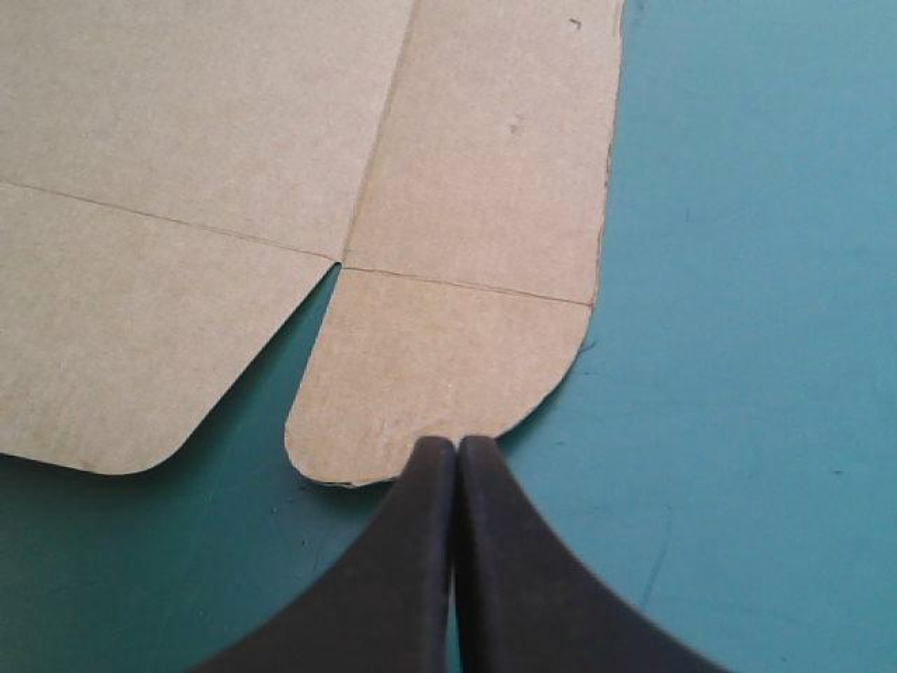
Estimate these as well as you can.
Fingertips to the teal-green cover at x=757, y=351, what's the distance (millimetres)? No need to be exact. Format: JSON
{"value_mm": 165}
